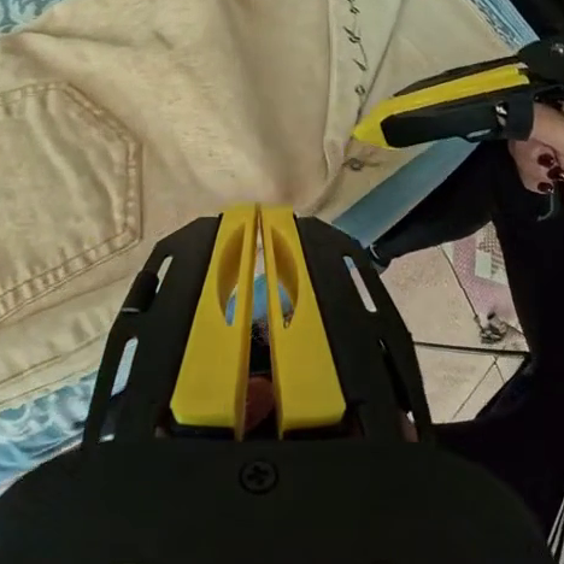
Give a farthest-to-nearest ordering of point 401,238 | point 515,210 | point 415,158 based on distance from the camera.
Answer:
point 401,238
point 515,210
point 415,158

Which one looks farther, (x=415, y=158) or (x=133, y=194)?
(x=415, y=158)

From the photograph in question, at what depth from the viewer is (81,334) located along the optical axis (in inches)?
6.33

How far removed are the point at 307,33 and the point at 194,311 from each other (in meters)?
0.292

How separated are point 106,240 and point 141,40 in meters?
0.148

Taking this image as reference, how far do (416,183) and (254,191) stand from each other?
16.9cm

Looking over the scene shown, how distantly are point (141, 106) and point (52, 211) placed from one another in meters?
0.090

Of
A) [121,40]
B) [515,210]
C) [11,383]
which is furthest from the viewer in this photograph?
[515,210]

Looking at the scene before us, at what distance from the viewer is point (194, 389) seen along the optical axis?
6.9 centimetres

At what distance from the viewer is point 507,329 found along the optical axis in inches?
39.66

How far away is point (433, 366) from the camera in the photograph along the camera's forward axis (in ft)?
3.000

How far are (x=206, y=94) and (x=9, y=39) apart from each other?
17.0 centimetres

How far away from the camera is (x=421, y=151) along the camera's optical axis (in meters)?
0.283

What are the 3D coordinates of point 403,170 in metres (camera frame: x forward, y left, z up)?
(0.280, -0.109, 0.095)

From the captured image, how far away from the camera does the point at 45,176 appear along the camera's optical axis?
16.7 centimetres

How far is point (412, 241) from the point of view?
2.056ft

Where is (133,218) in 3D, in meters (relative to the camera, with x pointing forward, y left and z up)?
(0.183, 0.087, 0.035)

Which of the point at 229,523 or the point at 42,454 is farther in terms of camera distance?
the point at 42,454

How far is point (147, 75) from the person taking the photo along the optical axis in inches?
7.41

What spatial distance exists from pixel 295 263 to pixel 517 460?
272 millimetres

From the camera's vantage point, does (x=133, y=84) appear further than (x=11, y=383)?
Yes

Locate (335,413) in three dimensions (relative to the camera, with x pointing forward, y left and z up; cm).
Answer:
(6.9, -1.1, -2.8)

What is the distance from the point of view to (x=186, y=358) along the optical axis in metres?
0.074
